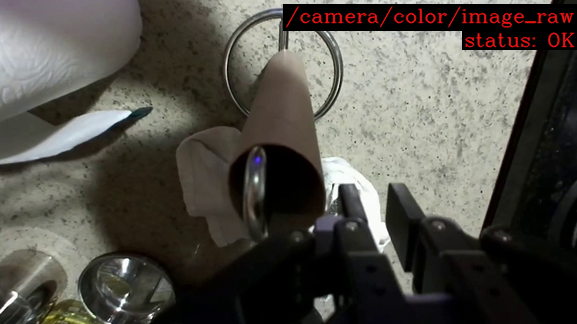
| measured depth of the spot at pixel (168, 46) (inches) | 16.8 |
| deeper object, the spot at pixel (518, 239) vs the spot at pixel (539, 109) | spot at pixel (539, 109) |
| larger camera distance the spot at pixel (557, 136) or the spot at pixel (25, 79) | spot at pixel (557, 136) |
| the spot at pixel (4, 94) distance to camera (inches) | 9.1 |
